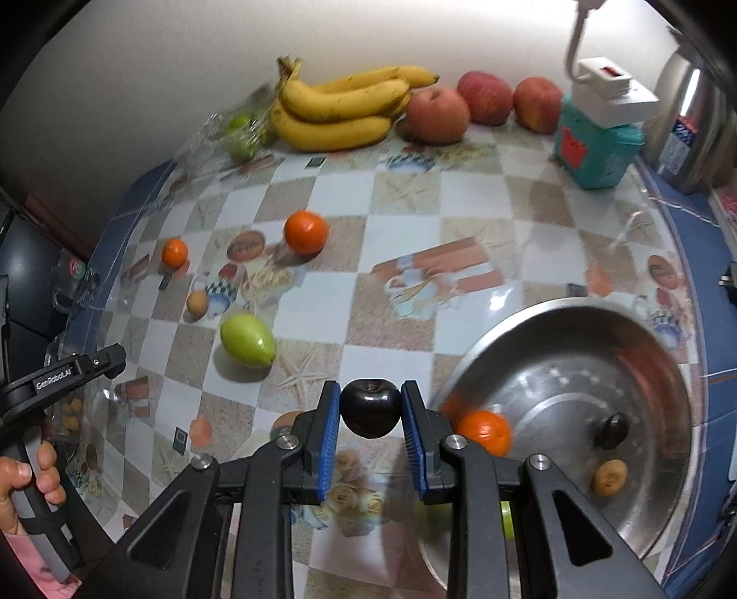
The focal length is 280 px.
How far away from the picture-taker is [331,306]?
0.226 m

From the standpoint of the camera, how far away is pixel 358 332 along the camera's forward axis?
0.213 m

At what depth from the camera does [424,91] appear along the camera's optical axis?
0.235m

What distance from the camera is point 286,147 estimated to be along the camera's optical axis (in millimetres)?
338

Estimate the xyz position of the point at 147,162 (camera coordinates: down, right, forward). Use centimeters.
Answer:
(-39.3, -56.0, 47.5)

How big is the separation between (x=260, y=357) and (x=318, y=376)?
4.6cm

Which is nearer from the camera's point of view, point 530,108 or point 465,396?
point 465,396

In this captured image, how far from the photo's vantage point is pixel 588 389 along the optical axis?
0.512ft

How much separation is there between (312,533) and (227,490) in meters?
0.151

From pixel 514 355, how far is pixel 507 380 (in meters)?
0.019

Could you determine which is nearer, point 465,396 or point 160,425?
point 465,396

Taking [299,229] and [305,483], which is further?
[299,229]

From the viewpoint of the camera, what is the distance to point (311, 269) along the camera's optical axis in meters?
0.244

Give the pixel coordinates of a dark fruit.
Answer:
[611, 430]

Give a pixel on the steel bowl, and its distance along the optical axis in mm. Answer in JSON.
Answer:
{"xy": [576, 314], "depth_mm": 153}

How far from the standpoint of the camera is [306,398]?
0.669 ft

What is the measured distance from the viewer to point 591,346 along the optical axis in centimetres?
16.0

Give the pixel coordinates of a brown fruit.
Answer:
[611, 477]

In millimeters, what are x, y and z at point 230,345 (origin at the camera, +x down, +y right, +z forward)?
(22, -105, 199)

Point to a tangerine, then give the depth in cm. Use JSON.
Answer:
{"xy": [486, 432], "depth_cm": 14.2}

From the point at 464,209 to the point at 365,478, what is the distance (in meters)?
0.233
